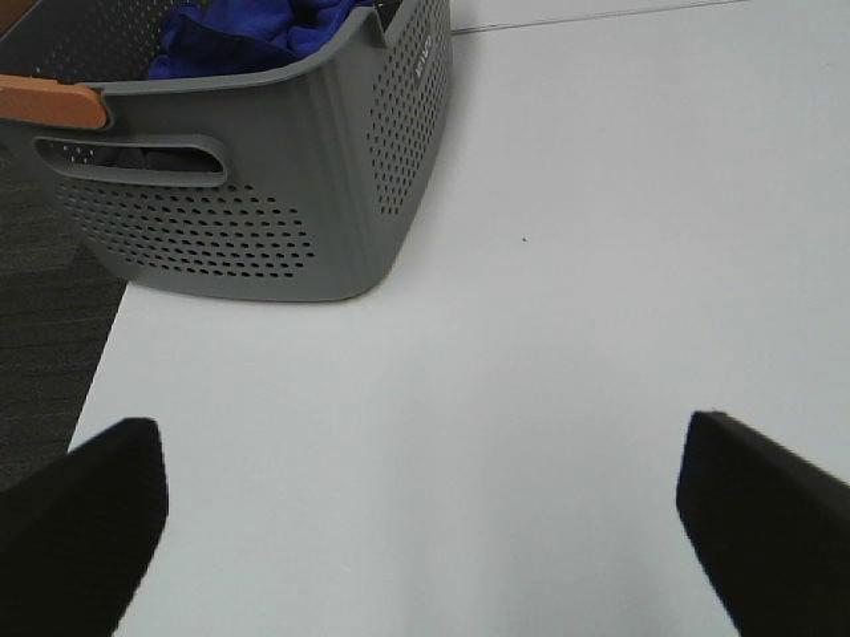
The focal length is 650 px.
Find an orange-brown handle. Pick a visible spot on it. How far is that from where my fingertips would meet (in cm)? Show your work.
Where the fingertips would meet: at (422, 461), depth ≈ 12.1 cm
Orange-brown handle: at (47, 100), depth ≈ 34.1 cm
Forward = object depth - fingertip depth = 34.1 - 12.1 = 22.0 cm
Right of the fingertips ≈ -19.3 cm
Down from the fingertips ≈ -12.9 cm
Total distance = sqrt(forward^2 + right^2 + down^2) = sqrt(22.0^2 + (-19.3)^2 + (-12.9)^2) = 32.0 cm
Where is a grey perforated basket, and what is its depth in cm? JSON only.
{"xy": [267, 199], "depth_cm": 38.8}
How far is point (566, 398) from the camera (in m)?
0.404
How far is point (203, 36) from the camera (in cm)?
47.3
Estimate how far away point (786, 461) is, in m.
0.098
